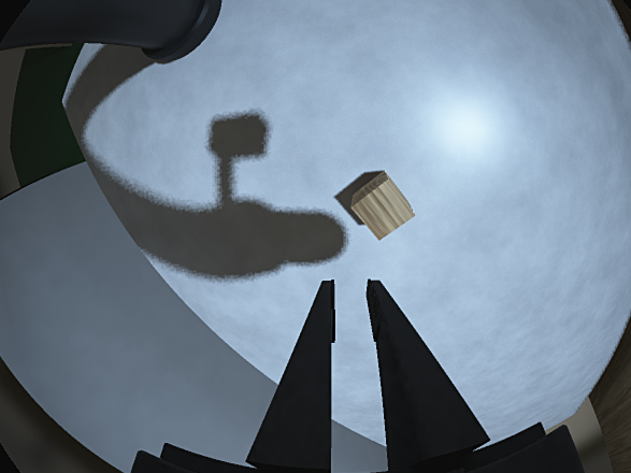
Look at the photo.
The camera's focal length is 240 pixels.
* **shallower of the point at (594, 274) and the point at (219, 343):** The point at (594, 274)
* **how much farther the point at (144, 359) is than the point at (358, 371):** 6.0 cm
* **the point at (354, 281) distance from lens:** 22.1 cm
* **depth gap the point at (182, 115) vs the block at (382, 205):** 2.6 cm
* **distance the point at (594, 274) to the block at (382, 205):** 33.1 cm
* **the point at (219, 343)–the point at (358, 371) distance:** 39.3 cm
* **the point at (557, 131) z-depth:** 11.5 cm
